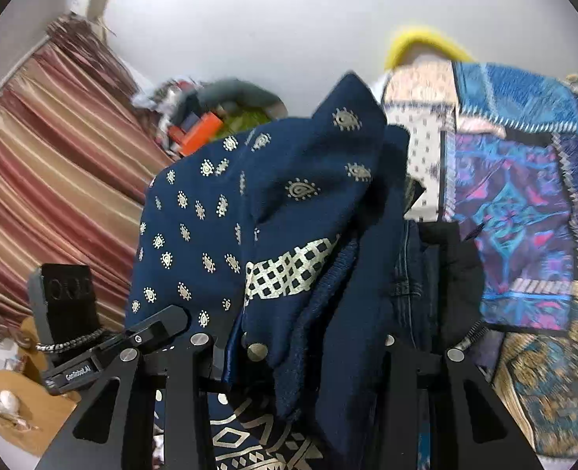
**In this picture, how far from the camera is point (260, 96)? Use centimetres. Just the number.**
124

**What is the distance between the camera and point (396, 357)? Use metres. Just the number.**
0.07

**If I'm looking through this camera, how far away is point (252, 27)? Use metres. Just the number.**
0.90

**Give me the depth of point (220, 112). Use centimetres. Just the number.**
118

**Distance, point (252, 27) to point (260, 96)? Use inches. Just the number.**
17

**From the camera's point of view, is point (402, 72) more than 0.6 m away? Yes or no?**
no

